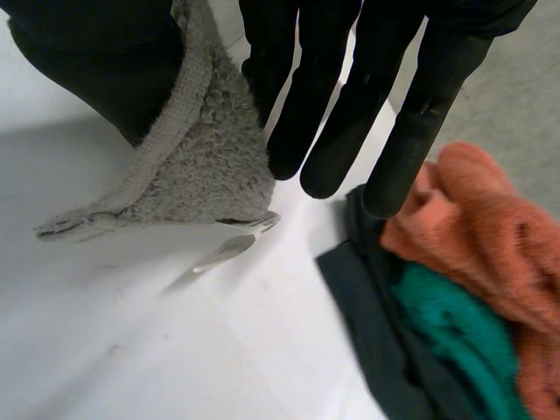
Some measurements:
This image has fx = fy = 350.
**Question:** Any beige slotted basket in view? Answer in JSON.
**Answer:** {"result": false}

